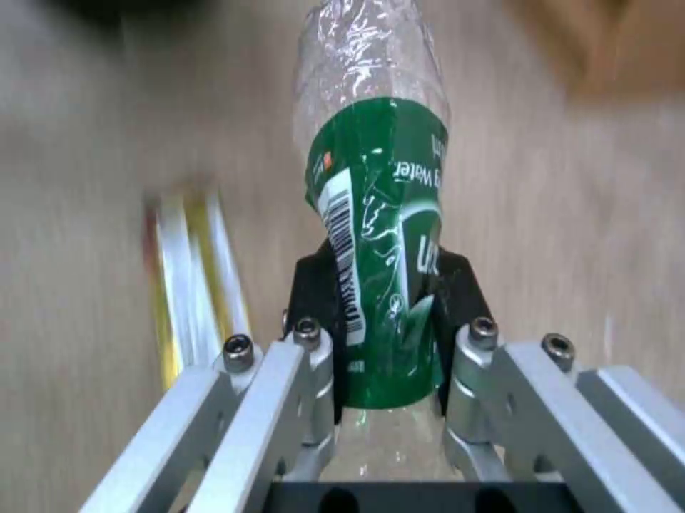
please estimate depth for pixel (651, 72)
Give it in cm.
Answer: approximately 56.2 cm
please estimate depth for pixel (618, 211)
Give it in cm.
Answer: approximately 40.9 cm
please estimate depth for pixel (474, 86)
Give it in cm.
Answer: approximately 46.4 cm
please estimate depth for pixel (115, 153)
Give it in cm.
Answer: approximately 32.1 cm
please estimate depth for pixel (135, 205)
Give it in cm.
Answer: approximately 30.3 cm
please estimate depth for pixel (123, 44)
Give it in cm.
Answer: approximately 38.4 cm
